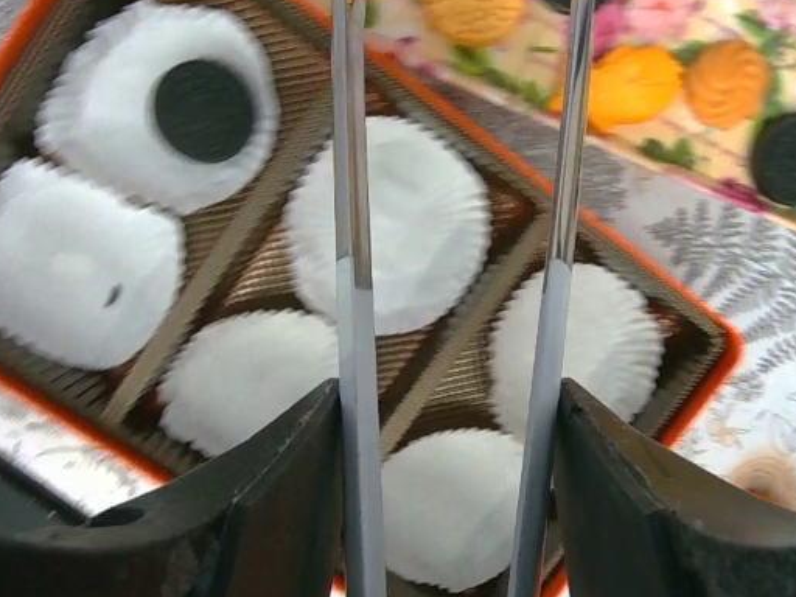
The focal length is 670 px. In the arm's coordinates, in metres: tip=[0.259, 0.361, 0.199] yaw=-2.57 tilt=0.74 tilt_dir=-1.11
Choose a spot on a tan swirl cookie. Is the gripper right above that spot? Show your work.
Tan swirl cookie: at (728, 80)
Going straight down, the gripper lands at: (418, 296)
Error right in the image ≈ 0.150 m
Error up in the image ≈ 0.102 m
Image right, in the arm's axes = (cos(yaw), sin(yaw)) = (cos(-2.57), sin(-2.57)) = (-0.841, -0.541)
Image up, in the arm's axes = (-sin(yaw), cos(yaw)) = (0.541, -0.841)
Move = error right × image right + error up × image up = 0.150 × (-0.841, -0.541) + 0.102 × (0.541, -0.841) = (-0.071, -0.167) m
Target = tip + move = (0.259, 0.361) + (-0.071, -0.167) = (0.188, 0.194) m
Distance to move = √((-0.071)² + (-0.167)²) = 0.181 m
Lined up (within 0.02 m)? 0.181 ≥ 0.02, so no
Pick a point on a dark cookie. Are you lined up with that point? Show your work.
Dark cookie: at (201, 92)
Going straight down, the gripper lands at: (418, 296)
Error right in the image ≈ -0.096 m
Error up in the image ≈ 0.095 m
Image right, in the arm's axes = (cos(yaw), sin(yaw)) = (cos(-2.57), sin(-2.57)) = (-0.841, -0.541)
Image up, in the arm's axes = (-sin(yaw), cos(yaw)) = (0.541, -0.841)
Move = error right × image right + error up × image up = -0.096 × (-0.841, -0.541) + 0.095 × (0.541, -0.841) = (0.132, -0.028) m
Target = tip + move = (0.259, 0.361) + (0.132, -0.028) = (0.391, 0.333) m
Distance to move = √(0.132² + (-0.028)²) = 0.135 m
Lined up (within 0.02 m)? 0.135 ≥ 0.02, so no
